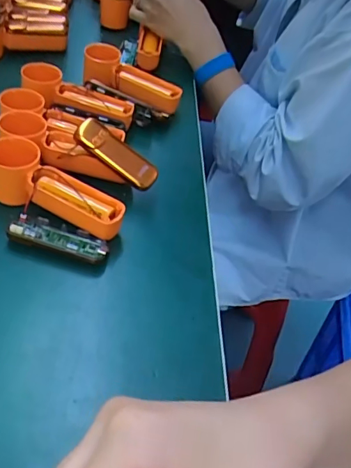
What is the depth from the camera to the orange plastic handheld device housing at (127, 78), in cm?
55.2
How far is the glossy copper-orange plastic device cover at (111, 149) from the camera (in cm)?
41.9
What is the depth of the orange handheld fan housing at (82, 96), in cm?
49.9
